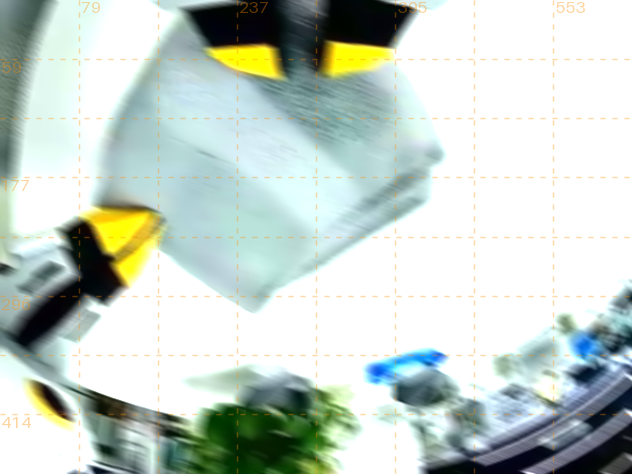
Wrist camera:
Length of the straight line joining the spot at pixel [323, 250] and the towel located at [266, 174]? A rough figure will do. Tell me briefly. The distance is about 8 cm.
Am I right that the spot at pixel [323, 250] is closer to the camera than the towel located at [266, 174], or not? No.
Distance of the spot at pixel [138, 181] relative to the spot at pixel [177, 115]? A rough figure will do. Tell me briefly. 6 cm
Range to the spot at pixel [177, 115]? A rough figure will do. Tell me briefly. Around 13 cm.
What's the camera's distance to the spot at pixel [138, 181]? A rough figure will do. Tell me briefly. Close to 15 cm.
